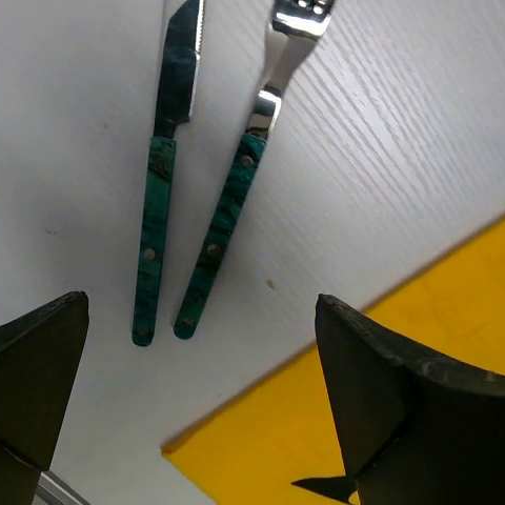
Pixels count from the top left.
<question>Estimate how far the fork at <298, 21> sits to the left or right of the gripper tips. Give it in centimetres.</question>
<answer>4.0 cm right.</answer>
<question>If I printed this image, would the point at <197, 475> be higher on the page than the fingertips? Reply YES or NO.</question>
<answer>NO.</answer>
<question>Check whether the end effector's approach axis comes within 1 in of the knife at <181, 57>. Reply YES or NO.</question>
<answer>NO.</answer>
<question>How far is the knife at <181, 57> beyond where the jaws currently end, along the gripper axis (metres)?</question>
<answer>0.101 m.</answer>
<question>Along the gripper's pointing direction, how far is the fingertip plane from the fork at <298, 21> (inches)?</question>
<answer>4.2 in.</answer>
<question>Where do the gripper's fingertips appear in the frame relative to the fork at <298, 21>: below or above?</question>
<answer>Below.</answer>
